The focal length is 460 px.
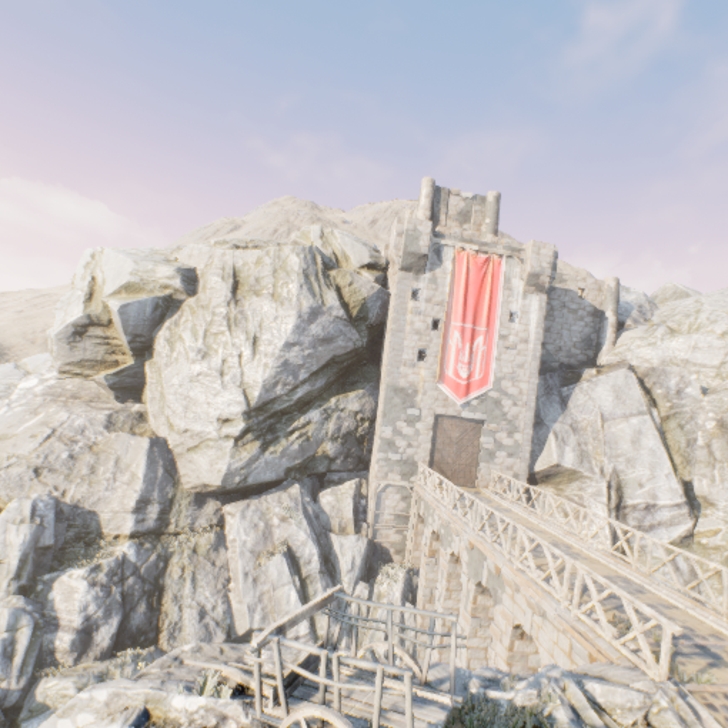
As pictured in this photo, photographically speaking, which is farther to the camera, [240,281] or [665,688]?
[240,281]

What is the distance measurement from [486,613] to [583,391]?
17.4 metres

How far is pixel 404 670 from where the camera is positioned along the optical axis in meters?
4.38

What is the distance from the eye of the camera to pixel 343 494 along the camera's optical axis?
25.7 metres

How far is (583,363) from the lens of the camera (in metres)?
30.1

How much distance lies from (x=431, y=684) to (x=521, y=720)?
144 centimetres

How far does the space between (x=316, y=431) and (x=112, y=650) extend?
12878 mm

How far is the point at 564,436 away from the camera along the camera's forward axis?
1062 inches

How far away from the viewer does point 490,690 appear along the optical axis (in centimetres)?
683

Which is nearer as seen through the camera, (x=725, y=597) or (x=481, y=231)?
(x=725, y=597)

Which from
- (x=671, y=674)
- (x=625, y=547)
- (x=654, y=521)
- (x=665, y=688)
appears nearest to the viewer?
(x=665, y=688)

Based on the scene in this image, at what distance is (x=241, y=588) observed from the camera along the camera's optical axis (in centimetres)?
2134

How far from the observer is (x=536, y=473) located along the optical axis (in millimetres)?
26564

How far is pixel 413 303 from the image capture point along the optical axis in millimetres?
26003

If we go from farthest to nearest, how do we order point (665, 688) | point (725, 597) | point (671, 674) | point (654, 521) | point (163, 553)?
1. point (654, 521)
2. point (163, 553)
3. point (725, 597)
4. point (671, 674)
5. point (665, 688)

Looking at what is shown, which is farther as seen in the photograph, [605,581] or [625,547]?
[625,547]

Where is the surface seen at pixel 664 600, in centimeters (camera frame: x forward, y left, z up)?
(1144, -797, -626)

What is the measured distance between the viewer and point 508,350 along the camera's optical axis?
26497 millimetres

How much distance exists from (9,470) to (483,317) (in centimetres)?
2526

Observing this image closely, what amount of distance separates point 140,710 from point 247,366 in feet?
65.3

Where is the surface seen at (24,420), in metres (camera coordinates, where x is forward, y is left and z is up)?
(25.14, 17.95, -3.04)

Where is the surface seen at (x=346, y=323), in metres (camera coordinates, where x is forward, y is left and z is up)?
(26.64, 0.98, 2.33)

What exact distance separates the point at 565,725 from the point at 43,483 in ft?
79.5
